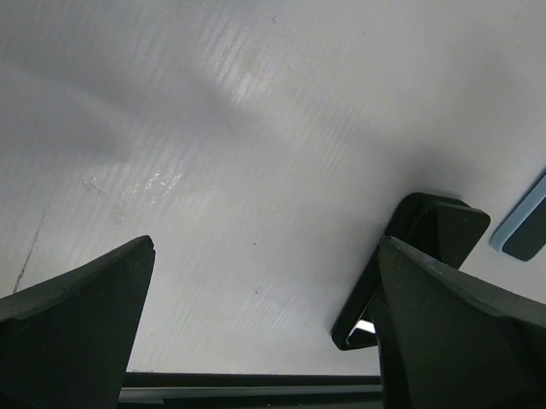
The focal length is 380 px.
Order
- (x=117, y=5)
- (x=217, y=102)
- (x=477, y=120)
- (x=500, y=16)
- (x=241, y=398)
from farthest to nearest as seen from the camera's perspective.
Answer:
(x=241, y=398) > (x=477, y=120) > (x=500, y=16) > (x=217, y=102) > (x=117, y=5)

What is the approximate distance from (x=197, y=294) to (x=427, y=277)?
16.4 cm

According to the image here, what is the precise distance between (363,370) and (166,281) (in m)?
0.26

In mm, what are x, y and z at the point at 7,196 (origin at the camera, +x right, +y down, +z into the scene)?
(-115, -3, 161)

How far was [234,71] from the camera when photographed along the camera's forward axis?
6.83 inches

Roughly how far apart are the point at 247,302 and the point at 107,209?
0.387 ft

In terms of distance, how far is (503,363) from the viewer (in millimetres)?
71

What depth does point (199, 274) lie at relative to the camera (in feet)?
0.75

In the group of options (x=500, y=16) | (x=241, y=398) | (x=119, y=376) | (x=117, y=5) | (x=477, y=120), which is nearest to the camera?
(x=119, y=376)

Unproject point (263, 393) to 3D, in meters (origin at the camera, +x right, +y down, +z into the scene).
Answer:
(-0.008, 0.166, 0.333)

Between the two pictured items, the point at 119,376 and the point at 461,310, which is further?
the point at 119,376

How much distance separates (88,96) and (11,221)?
6.8cm

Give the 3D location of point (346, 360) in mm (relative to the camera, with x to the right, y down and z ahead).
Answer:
(69, 148, 361)

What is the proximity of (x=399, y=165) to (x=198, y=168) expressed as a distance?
13.6cm

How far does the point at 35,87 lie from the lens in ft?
0.47

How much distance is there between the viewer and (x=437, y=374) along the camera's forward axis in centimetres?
9.9

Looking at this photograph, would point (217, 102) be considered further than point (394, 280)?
Yes

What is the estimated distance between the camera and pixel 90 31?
143mm

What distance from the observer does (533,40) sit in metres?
0.24

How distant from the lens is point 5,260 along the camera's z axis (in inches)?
6.90

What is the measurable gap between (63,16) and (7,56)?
0.082 ft

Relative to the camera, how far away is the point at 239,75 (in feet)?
0.58

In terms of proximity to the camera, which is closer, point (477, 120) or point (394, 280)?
point (394, 280)
